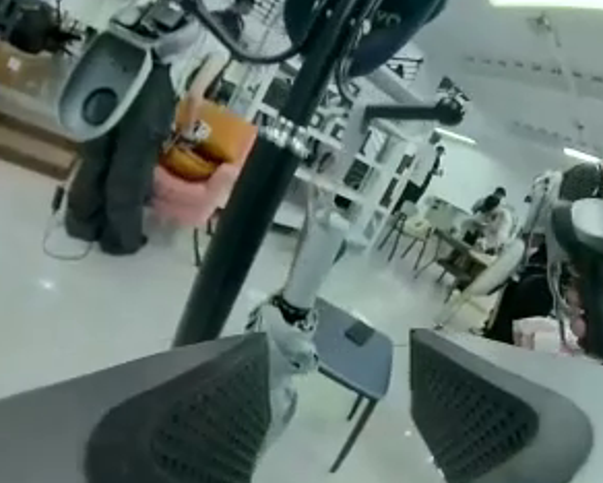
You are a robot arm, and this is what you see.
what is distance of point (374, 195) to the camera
11.5ft.
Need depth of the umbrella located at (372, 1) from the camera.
0.7ft.
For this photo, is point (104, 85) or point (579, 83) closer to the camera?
Point (104, 85).
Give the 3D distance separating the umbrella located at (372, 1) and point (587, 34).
9.6ft.
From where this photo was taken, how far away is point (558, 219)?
0.5ft.
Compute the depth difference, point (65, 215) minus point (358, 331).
1.0ft.
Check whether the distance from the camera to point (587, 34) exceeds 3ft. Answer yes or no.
Yes.
